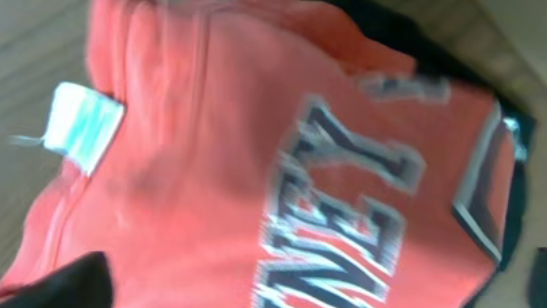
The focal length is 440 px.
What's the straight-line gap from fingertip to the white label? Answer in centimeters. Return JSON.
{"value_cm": 14}
